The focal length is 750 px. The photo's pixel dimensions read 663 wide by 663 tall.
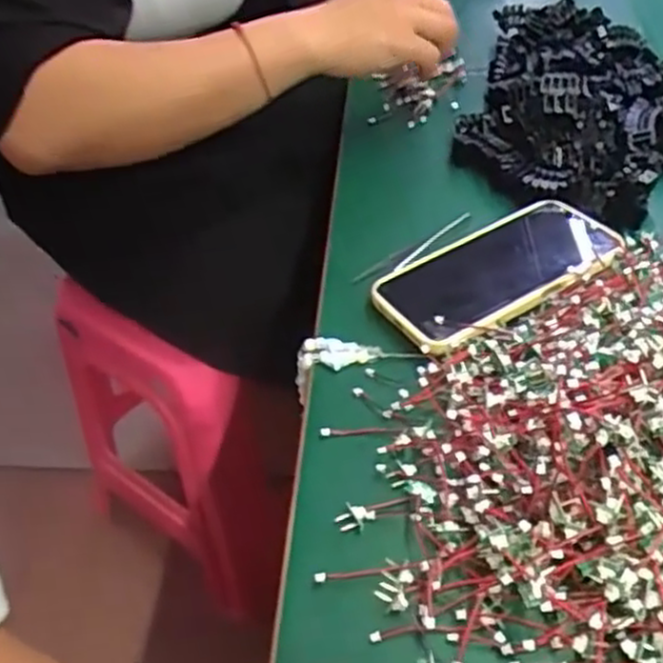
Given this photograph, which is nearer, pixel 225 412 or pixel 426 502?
pixel 426 502

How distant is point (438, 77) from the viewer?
72.2 cm

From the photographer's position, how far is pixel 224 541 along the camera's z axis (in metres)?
1.076

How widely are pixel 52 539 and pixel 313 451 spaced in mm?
901

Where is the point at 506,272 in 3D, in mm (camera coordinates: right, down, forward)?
(119, -40, 509)

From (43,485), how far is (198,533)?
0.270 m

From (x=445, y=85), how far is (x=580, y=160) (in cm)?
20.1

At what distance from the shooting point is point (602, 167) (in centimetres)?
57.2

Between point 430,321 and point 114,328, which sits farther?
point 114,328

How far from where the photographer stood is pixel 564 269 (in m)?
0.504

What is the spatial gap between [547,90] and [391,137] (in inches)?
5.60

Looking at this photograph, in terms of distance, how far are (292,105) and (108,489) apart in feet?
2.192

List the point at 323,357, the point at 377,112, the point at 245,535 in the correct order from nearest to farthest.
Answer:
the point at 323,357, the point at 377,112, the point at 245,535

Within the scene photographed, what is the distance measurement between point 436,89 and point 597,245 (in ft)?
0.923

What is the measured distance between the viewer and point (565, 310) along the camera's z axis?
0.472 m

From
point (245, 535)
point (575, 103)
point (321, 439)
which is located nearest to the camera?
point (321, 439)

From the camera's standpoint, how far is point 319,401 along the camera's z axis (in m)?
0.467

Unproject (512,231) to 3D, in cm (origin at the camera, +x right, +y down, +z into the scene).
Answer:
(13.2, -7.2, 54.8)

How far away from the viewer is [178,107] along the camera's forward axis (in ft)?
2.098

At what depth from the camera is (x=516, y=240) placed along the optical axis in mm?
538

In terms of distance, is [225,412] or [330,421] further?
[225,412]

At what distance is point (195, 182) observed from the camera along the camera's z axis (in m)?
1.004

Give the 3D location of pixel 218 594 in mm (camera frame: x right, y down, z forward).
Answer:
(-170, 397, 1113)
